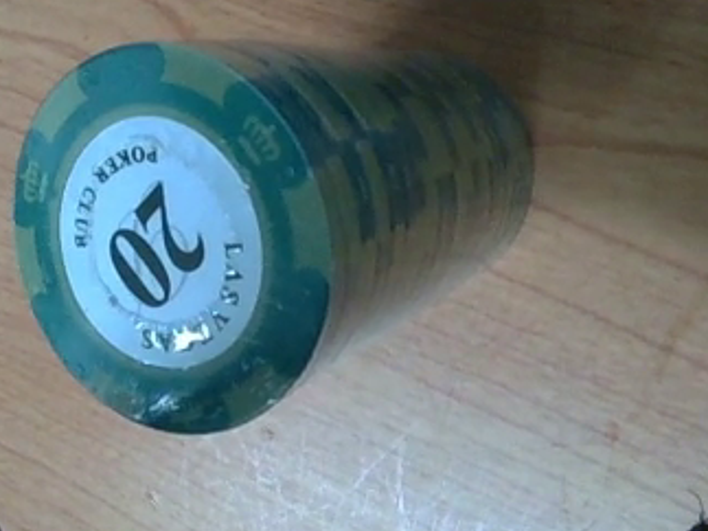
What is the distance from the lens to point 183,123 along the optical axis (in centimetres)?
8.1

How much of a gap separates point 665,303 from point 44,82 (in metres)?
0.127

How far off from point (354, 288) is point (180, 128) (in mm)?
23

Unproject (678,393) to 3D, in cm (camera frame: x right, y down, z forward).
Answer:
(5.0, 2.0, 13.3)

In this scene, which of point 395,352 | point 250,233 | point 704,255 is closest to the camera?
point 250,233

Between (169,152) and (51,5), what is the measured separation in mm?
107

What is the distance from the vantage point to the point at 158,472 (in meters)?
0.179

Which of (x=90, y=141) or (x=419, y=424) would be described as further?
(x=419, y=424)

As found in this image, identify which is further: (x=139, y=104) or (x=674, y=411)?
(x=674, y=411)

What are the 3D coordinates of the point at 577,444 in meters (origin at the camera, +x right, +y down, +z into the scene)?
(0.036, 0.029, 0.141)

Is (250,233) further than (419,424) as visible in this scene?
No

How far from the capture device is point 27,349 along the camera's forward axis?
19.0 cm

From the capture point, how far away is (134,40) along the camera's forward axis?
164 mm

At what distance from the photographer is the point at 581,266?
0.136 metres

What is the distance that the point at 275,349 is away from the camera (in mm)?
82

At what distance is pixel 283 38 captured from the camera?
0.151 meters

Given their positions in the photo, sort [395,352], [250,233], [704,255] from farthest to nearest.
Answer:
[395,352] > [704,255] > [250,233]

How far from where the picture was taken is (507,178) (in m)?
0.125

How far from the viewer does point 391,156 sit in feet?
0.301

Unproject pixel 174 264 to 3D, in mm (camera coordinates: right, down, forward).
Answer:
(-18, 0, 85)

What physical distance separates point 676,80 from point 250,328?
0.079 metres

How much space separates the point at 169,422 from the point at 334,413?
0.073 metres

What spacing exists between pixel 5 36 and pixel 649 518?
6.09 inches
